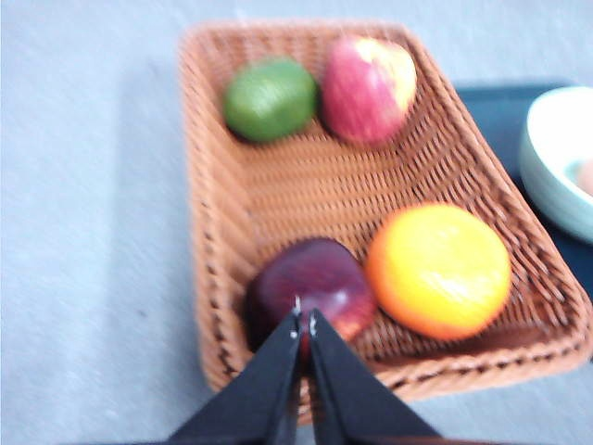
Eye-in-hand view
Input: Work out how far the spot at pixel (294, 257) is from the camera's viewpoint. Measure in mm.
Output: About 210 millimetres.
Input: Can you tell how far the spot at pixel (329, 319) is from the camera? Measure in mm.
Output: About 198 millimetres.
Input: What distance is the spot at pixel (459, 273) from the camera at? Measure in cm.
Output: About 21.5 centimetres.
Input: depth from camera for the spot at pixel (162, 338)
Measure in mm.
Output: About 250 millimetres.
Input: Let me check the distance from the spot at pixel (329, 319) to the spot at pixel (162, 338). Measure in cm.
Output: About 11.2 centimetres.
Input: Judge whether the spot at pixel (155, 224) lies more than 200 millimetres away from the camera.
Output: Yes.
